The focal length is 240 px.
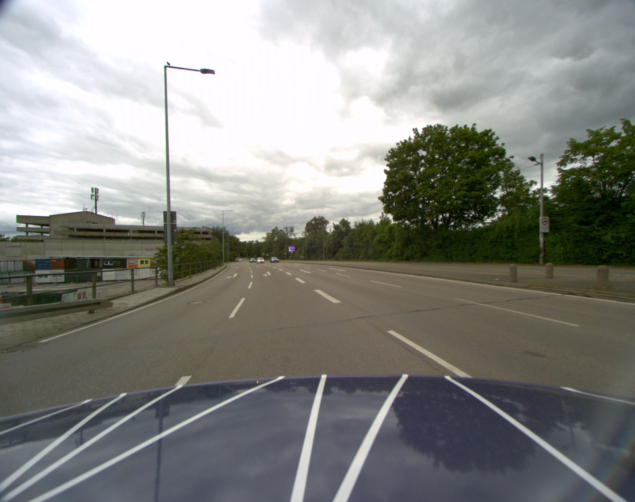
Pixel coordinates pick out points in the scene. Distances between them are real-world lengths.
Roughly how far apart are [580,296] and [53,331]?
14258mm

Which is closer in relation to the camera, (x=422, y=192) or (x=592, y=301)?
(x=592, y=301)

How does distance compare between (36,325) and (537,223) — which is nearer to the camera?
(36,325)

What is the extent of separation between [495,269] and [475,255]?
6.72 metres

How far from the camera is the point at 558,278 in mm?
10778

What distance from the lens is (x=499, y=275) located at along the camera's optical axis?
12.9 m

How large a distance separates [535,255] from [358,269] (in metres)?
14.0

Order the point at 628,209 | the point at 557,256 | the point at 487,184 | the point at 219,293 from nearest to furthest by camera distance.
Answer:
the point at 219,293 < the point at 628,209 < the point at 557,256 < the point at 487,184

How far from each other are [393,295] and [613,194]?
17516mm

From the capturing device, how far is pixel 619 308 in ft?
19.4

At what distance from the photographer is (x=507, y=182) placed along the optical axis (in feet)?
74.1

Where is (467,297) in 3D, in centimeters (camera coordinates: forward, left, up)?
(794, -510, -159)

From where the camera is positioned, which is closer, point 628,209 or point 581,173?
point 628,209

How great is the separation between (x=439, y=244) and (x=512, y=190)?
849 cm

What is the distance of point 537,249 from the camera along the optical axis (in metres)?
18.2

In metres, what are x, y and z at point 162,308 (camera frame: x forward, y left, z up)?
(8.48, 5.35, -2.00)

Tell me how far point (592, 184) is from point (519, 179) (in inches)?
278

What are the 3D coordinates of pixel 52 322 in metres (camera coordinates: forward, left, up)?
(5.80, 6.19, -1.67)

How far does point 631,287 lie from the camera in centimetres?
790

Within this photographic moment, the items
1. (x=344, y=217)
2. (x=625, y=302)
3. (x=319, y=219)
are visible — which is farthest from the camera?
(x=319, y=219)

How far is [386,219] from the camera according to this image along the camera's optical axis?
45.5 meters

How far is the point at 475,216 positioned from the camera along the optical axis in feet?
86.2

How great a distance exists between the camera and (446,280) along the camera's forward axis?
12282 mm
